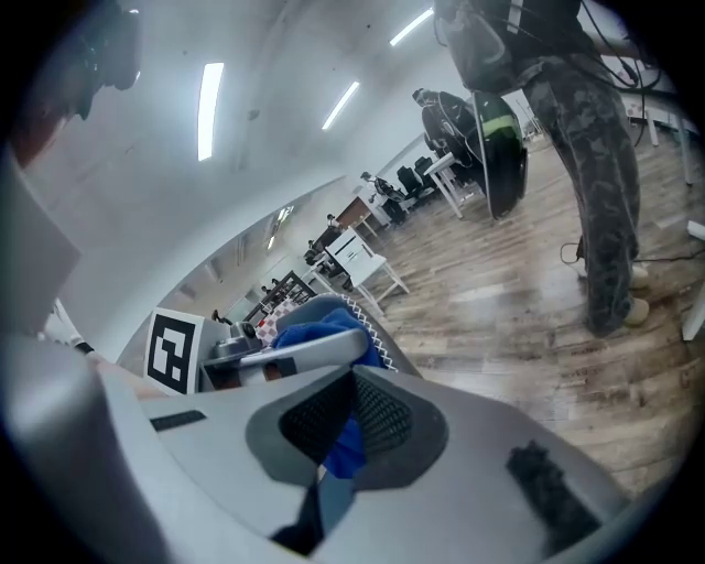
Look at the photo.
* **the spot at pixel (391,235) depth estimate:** 3.83 meters
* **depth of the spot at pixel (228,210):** 2.45 meters
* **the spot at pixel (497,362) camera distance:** 0.60 meters
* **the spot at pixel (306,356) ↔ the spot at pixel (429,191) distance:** 5.07 meters
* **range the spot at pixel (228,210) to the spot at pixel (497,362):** 3.92 meters
